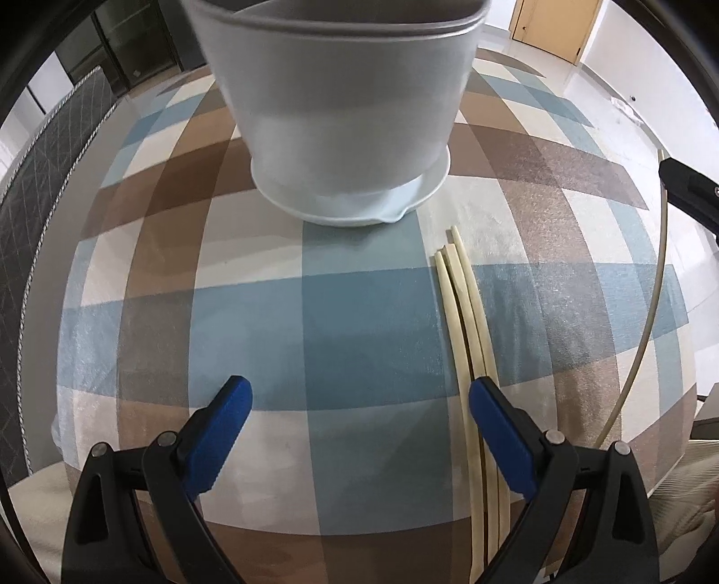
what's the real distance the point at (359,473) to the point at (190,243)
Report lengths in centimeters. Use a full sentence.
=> Going straight from the point at (359,473) to the point at (190,243) covers 15.7 centimeters.
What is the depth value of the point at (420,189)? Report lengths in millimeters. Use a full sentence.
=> The point at (420,189) is at a depth of 149 millimeters.
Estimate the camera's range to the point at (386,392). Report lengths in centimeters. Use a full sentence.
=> Relative to the camera, the point at (386,392) sits at a depth of 11.8 centimeters.
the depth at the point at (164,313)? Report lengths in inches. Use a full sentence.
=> In camera coordinates, the point at (164,313) has a depth of 5.1 inches.
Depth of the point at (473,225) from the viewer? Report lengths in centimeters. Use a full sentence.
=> The distance between the lens and the point at (473,225) is 14.4 centimeters.
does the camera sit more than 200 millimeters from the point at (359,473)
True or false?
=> False.
